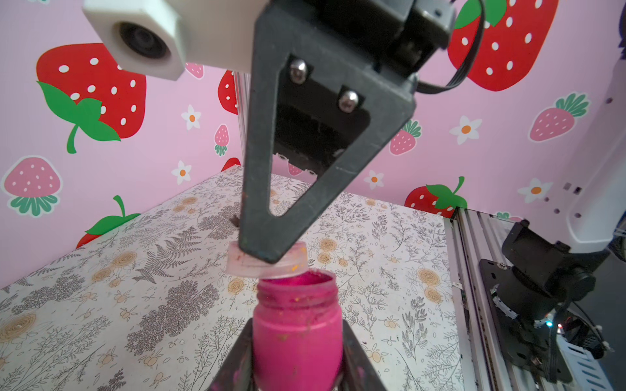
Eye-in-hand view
larger camera distance the spot at (x=531, y=348) or the spot at (x=541, y=92): the spot at (x=541, y=92)
larger camera distance the spot at (x=115, y=70) or the spot at (x=362, y=115): the spot at (x=115, y=70)
larger camera distance the spot at (x=199, y=349) or the spot at (x=380, y=194): the spot at (x=380, y=194)
